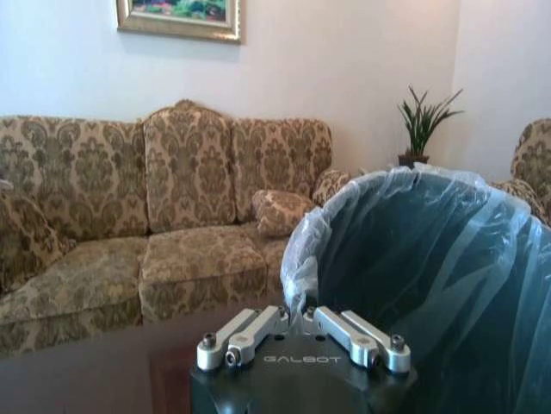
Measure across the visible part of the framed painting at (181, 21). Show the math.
True size ~ 78.4 cm
Edge pixels: (118, 21), (239, 21)
Size in the image = 239 - 118 = 121 px
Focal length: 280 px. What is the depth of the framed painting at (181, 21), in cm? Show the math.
Distance = focal length * true size / size in the image = 280 * 78.4 / 121 = 181.4 cm
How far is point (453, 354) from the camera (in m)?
0.276
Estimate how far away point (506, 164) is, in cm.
244.2
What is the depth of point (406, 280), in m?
0.284
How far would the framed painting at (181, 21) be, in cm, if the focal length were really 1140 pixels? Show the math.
Distance = focal length * true size / size in the image = 1140 * 78.4 / 121 = 738.6 cm
